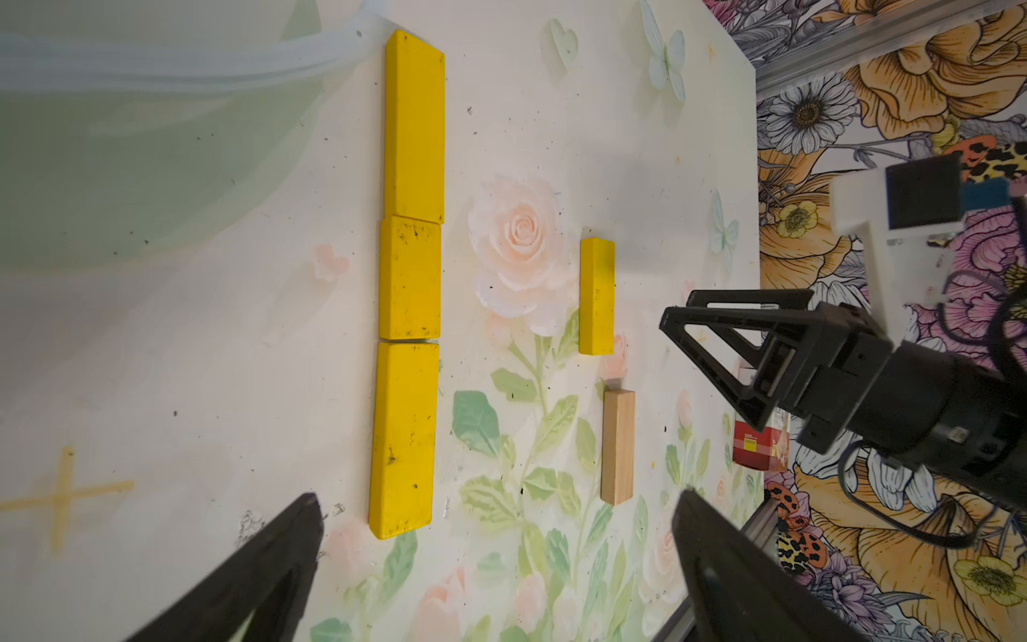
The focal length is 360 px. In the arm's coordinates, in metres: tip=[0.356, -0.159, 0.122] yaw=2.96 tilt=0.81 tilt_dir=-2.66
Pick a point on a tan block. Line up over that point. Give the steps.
Tan block: pixel (618, 449)
Going straight down, the gripper lands at: (363, 418)
Error right in the image ~ 0.208 m
Error up in the image ~ -0.062 m
Image right, in the arm's axes = (cos(yaw), sin(yaw)) = (cos(2.96), sin(2.96)) = (-0.984, 0.181)
Image up, in the arm's axes = (-sin(yaw), cos(yaw)) = (-0.181, -0.984)
Move = error right * image right + error up * image up = 0.208 * (-0.984, 0.181) + (-0.062) * (-0.181, -0.984) = (-0.193, 0.099) m
Target = tip + move = (0.356, -0.159) + (-0.193, 0.099) = (0.163, -0.060) m
Length of the move = sqrt((-0.193)**2 + 0.099**2) = 0.217 m
Lined up to begin with (within 0.02 m)? 0.217 >= 0.02, so no
